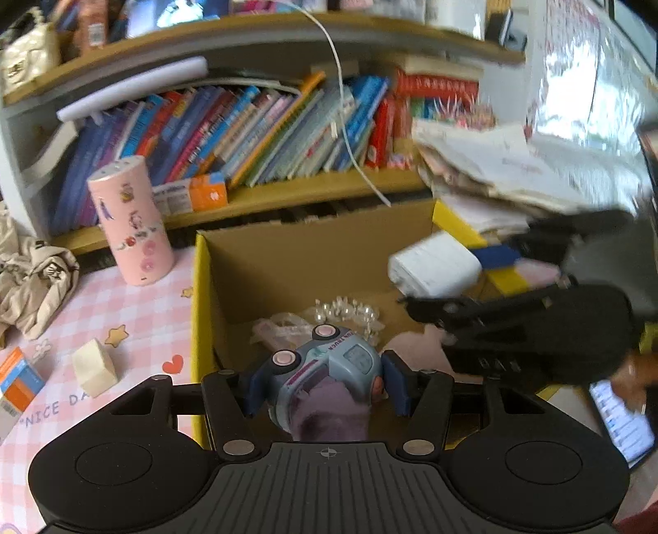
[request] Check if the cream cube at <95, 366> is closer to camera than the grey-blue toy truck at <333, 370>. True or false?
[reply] False
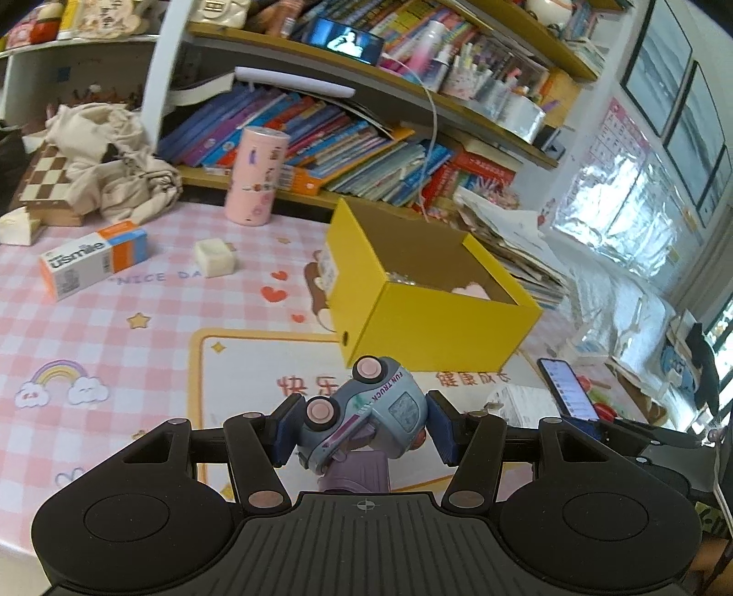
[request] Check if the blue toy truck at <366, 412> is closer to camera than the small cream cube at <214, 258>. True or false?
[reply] True
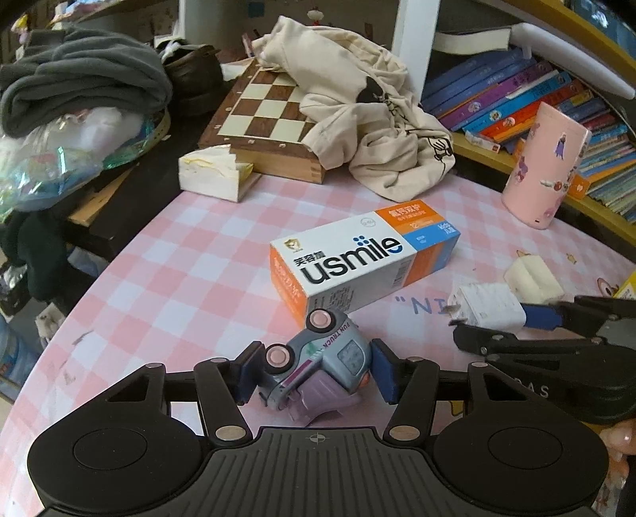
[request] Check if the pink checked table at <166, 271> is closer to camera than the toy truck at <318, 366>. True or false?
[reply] False
